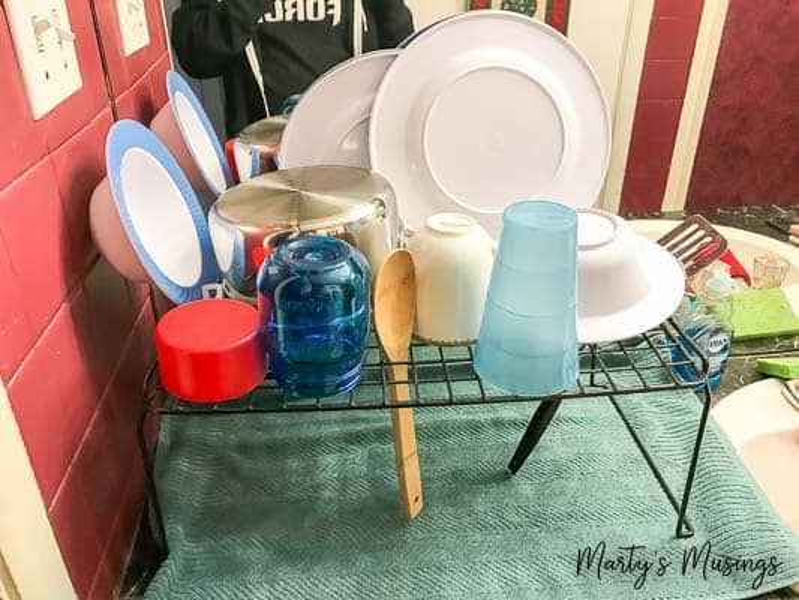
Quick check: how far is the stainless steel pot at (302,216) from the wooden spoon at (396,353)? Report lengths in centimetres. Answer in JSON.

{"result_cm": 15.7}

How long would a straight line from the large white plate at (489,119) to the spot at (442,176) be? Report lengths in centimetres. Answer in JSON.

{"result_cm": 8.0}

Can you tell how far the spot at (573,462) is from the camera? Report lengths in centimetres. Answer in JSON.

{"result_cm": 113.9}

